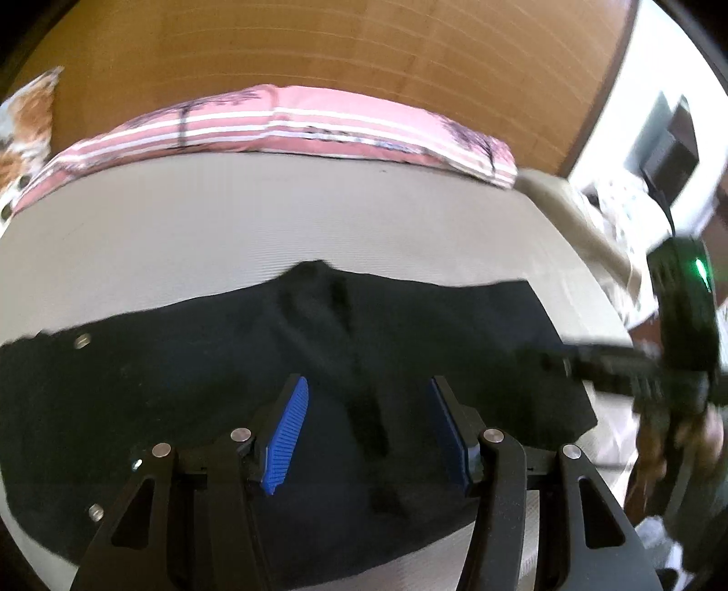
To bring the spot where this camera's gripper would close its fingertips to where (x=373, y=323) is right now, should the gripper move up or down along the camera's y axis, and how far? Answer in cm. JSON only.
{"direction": "up", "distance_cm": 2.3}

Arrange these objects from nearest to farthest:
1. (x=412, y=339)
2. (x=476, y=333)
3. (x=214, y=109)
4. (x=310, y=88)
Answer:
(x=412, y=339) → (x=476, y=333) → (x=214, y=109) → (x=310, y=88)

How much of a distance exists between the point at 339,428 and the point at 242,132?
1.323ft

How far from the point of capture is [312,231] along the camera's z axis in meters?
0.285

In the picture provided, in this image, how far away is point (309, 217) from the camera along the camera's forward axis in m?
0.297

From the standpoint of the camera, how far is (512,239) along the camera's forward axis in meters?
0.417

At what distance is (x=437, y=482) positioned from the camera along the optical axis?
16.4 centimetres

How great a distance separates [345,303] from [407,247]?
125mm

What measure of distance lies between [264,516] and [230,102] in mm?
488

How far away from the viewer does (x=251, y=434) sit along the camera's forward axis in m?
0.074

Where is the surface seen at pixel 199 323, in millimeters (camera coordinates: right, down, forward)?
(-123, 12, 181)

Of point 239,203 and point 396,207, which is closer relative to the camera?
point 239,203

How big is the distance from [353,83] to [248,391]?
0.596 meters

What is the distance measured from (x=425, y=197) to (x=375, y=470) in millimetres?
378

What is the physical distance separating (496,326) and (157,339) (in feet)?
1.011

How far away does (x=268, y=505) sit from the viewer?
128 mm

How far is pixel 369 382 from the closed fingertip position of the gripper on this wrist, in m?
0.071

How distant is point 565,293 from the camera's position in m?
0.373

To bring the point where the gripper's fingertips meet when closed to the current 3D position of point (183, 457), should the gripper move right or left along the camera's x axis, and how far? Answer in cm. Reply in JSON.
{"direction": "left", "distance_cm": 5.5}

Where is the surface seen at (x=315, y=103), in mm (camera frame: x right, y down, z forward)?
(-77, -312, 341)

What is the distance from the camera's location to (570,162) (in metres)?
0.617

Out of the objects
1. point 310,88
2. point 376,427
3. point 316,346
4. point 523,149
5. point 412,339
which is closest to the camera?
point 376,427

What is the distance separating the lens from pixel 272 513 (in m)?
0.126

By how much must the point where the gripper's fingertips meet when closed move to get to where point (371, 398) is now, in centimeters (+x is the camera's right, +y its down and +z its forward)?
(0.4, 2.9, 6.0)

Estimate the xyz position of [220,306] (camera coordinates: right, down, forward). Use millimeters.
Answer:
(-110, -1, 193)

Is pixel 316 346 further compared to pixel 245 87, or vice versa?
pixel 245 87
